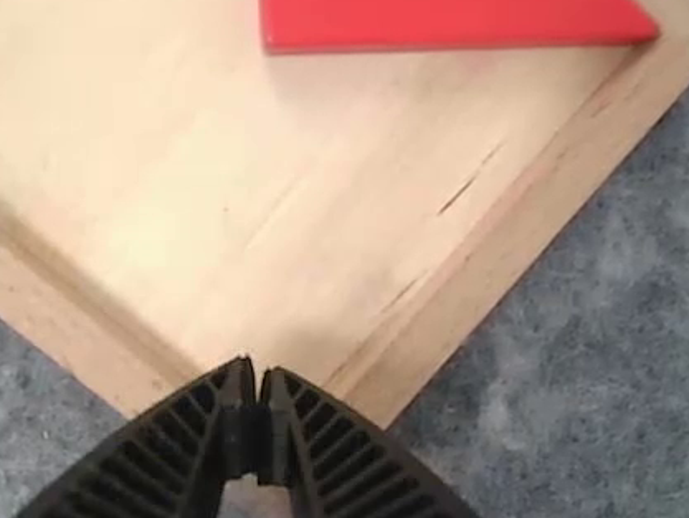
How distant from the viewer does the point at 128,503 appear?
90mm

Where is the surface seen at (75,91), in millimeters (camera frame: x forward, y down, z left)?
(126, -29, 46)

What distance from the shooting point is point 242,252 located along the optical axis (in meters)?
0.13

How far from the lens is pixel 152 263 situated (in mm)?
131

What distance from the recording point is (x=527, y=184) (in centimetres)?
13.5

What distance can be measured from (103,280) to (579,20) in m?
0.09

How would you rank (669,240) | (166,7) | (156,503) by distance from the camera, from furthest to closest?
(669,240), (166,7), (156,503)

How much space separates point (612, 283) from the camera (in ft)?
0.48

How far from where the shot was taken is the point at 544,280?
5.67 inches

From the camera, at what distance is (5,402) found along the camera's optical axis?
130mm

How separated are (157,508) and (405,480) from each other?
31mm

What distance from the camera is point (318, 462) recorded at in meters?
0.10

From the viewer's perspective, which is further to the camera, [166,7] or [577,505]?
[577,505]

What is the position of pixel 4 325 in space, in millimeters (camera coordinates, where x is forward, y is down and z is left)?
(129, 12, 60)

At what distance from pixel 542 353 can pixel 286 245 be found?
5.4 centimetres

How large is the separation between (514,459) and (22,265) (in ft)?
0.32

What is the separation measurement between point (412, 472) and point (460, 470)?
54 mm

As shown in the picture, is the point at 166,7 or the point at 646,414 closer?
the point at 166,7

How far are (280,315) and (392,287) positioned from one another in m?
0.02

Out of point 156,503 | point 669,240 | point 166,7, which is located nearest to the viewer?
point 156,503

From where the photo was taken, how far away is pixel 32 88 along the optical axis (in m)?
0.12

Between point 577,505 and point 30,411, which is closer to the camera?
point 30,411

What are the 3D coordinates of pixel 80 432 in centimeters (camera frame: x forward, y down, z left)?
(13.3, 3.1, 4.8)
